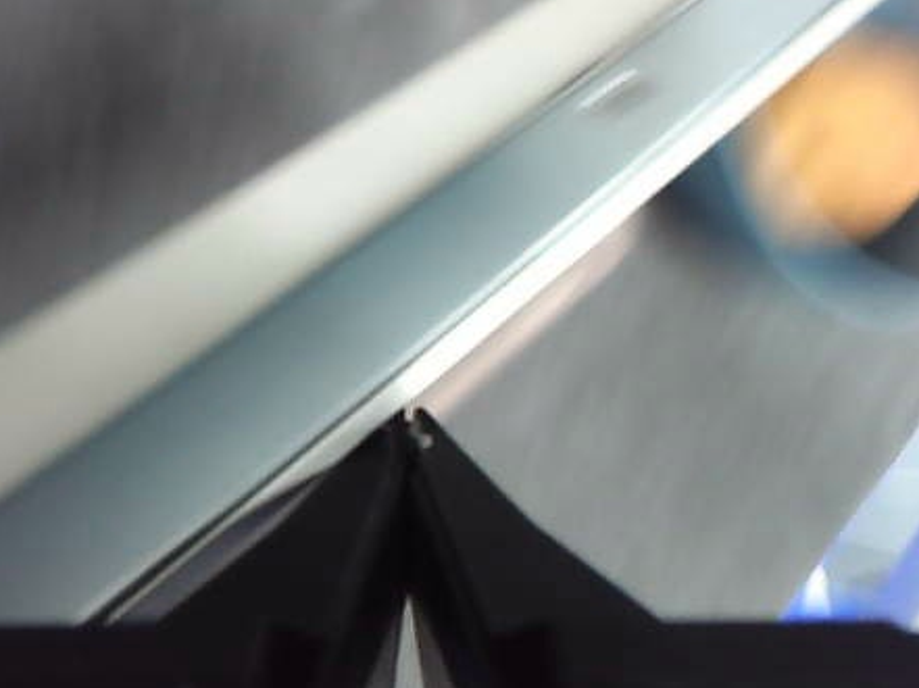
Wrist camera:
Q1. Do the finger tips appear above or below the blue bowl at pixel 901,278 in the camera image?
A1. below

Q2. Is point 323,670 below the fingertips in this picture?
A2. yes

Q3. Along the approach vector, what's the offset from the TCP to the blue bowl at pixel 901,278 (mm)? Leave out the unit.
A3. 176

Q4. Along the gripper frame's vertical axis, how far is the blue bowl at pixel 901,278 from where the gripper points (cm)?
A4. down by 4.4

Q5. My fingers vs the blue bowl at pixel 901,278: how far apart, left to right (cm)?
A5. right by 15.7

